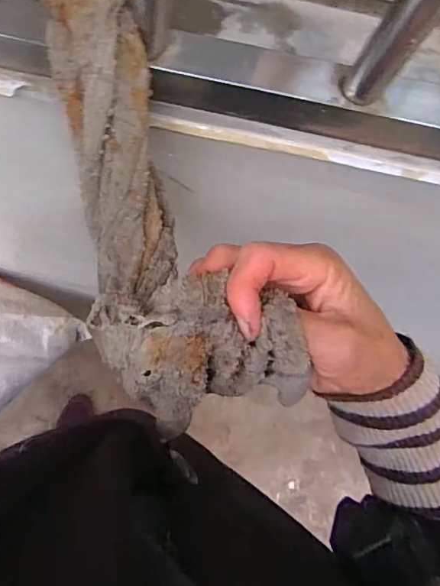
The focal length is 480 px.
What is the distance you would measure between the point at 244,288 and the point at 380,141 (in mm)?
137

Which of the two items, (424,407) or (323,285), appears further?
(424,407)

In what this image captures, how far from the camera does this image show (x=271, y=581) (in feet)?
1.470

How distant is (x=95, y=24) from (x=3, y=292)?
567mm

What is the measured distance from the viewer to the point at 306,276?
0.806 ft

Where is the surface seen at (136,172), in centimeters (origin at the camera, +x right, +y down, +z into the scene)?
(-4.9, -7.2, 26.9)

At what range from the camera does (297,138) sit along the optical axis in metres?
0.295

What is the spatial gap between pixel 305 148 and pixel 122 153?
11.6 cm

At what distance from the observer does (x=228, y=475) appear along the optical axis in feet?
1.672

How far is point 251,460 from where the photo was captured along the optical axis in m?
1.257

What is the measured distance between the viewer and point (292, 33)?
30.3cm

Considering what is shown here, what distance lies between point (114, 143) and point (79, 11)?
71 millimetres

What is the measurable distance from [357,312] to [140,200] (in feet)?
0.440

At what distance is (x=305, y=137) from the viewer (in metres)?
0.294

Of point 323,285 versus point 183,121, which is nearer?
point 323,285

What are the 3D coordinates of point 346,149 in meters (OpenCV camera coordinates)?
(0.077, -0.091, 0.300)

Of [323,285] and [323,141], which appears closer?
[323,285]

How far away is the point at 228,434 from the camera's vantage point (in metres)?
1.270

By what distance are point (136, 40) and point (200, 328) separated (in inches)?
5.75

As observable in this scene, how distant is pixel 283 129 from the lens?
0.291 metres

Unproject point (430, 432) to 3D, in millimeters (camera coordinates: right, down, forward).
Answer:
(106, 67, 283)
